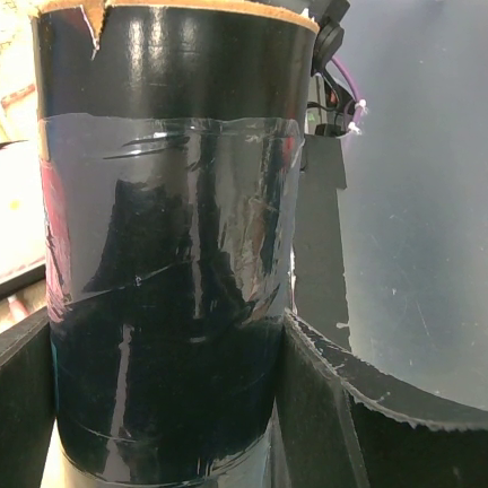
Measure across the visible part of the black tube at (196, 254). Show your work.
Real size ≈ 5.6 cm
Endpoints: (49, 254), (288, 254)
Size in the image = 288 - 49 = 239 px
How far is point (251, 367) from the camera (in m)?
0.106
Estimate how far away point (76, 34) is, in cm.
8.0
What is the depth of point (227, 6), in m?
0.077
